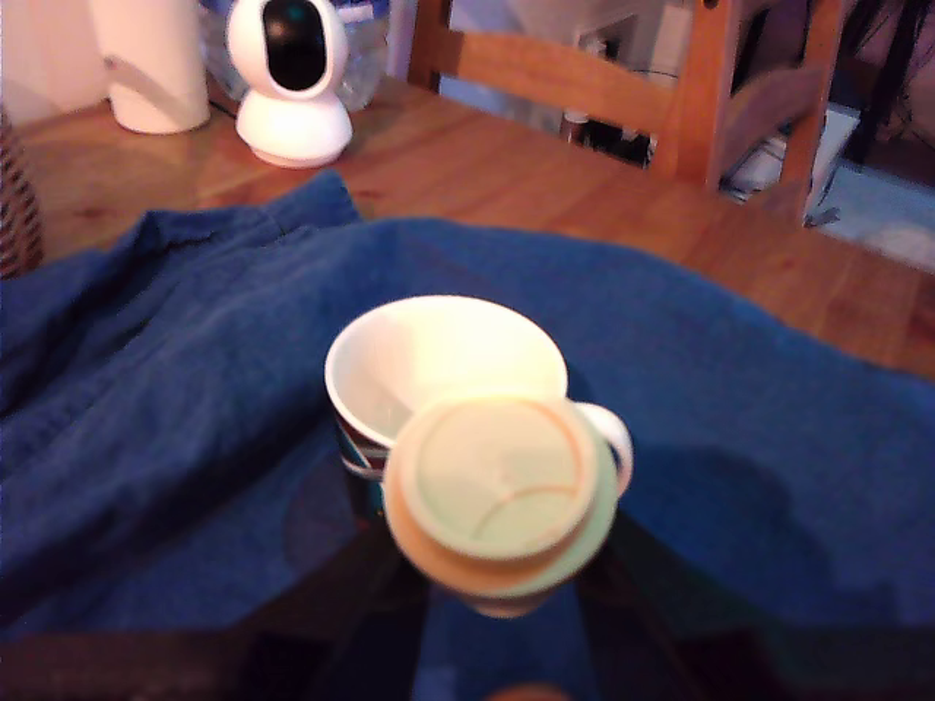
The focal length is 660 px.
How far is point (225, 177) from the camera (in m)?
0.458
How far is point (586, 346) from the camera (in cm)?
33.3
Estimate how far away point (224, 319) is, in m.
0.272
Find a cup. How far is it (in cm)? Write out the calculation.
Position in the image: (504, 485)
Opposite edges: (394, 448), (605, 537)
Span in the image = sqrt((605 - 394)^2 + (537 - 448)^2) = 229 px
Real span ≈ 3.3 cm
Depth = focal length * real span / span in the image = 660 * 3.3 / 229 = 9.5 cm
